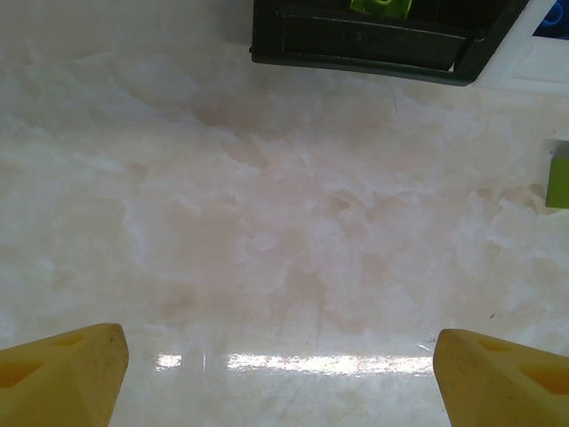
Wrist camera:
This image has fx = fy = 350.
Someone wants to drag the green lego at 558,177 to the black container at 356,40. Do they drag it right or left in the picture? -> Left
quick one: in the image, would the green lego at 558,177 go down or up to get to the black container at 356,40? -> Up
